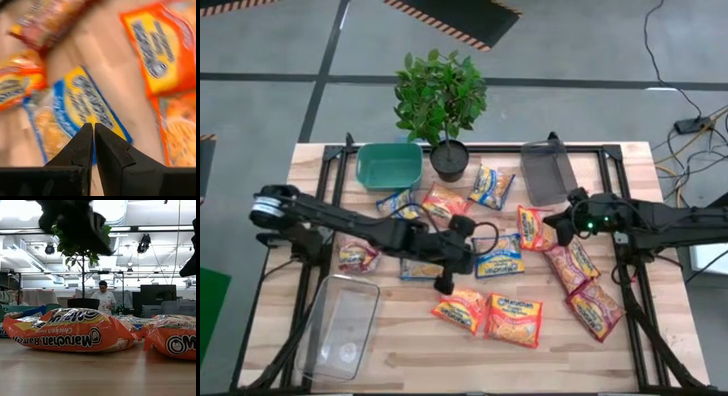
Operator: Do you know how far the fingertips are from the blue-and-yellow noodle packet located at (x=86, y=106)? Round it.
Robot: About 13 cm
